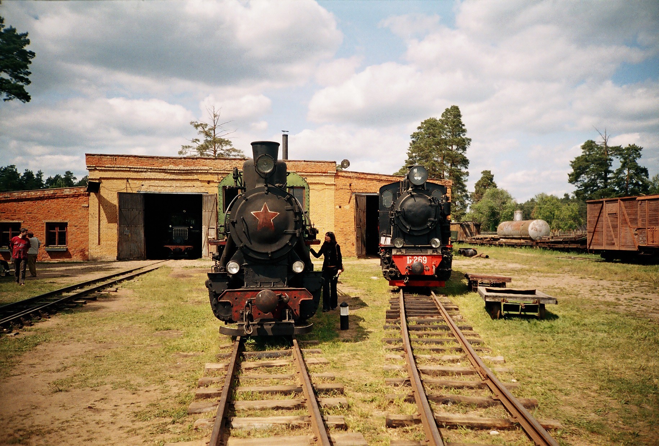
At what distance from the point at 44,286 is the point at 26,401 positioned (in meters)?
9.72

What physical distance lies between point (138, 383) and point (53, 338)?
10.7 feet

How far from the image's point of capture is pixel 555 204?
216 ft

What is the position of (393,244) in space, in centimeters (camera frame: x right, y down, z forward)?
(174, 57, 1101)

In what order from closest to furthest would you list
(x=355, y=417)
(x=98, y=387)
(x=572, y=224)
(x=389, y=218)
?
(x=355, y=417), (x=98, y=387), (x=389, y=218), (x=572, y=224)

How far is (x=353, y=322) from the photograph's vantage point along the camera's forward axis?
808cm

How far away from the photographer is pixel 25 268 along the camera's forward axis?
13.0 metres

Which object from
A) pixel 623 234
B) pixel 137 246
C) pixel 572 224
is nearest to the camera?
pixel 623 234

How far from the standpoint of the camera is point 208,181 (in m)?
22.8

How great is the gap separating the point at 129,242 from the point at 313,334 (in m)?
18.5

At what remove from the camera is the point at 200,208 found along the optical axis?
27.2 metres

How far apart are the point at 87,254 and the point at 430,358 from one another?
21.6 meters

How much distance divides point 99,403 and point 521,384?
15.9ft

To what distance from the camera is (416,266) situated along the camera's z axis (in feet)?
34.4

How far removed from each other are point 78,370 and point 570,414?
19.9 feet

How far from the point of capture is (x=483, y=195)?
68500mm

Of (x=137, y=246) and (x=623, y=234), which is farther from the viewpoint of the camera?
(x=137, y=246)

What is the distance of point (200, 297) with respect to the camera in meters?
11.1

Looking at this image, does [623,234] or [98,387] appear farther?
[623,234]

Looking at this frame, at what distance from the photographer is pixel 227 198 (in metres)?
7.93

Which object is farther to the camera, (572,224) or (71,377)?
(572,224)

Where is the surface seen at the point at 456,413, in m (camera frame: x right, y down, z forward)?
(1.28, 1.92, 4.11)

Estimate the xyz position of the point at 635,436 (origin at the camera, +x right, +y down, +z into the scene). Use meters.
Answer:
(2.86, 1.99, 3.81)
